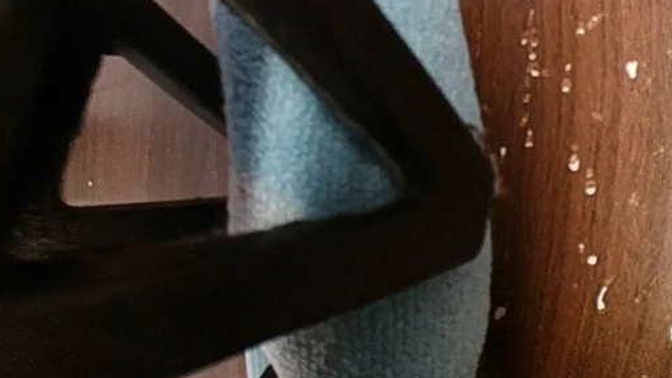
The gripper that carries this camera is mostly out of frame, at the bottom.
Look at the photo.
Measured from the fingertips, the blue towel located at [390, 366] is 0.04 metres away.
